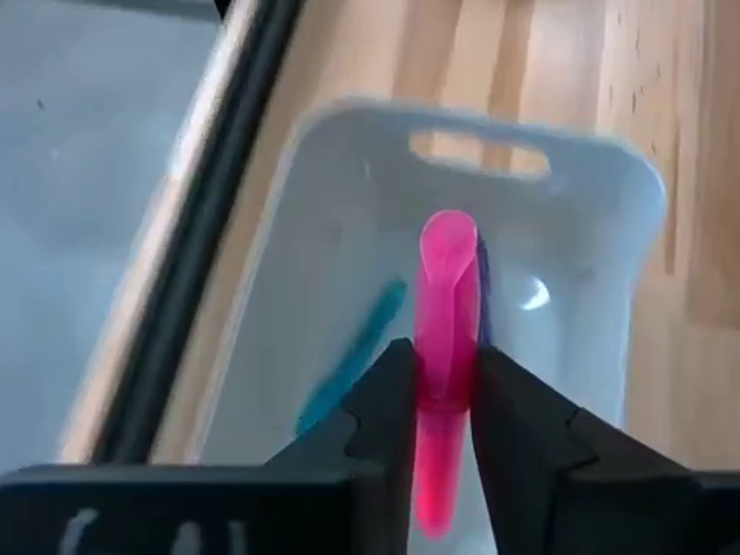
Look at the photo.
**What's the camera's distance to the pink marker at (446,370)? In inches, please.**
The pink marker at (446,370) has a depth from the camera of 3.6 inches.

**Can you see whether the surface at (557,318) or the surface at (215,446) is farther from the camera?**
Between the surface at (215,446) and the surface at (557,318), the one that lies farther from the camera is the surface at (557,318).

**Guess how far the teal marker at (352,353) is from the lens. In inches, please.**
The z-distance from the camera to the teal marker at (352,353) is 9.1 inches.

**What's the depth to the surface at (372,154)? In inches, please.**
Relative to the camera, the surface at (372,154) sits at a depth of 8.3 inches.

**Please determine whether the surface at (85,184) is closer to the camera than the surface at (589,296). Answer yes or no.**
No.

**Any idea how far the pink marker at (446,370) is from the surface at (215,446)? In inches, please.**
Measured point to point, the pink marker at (446,370) and the surface at (215,446) are 4.2 inches apart.

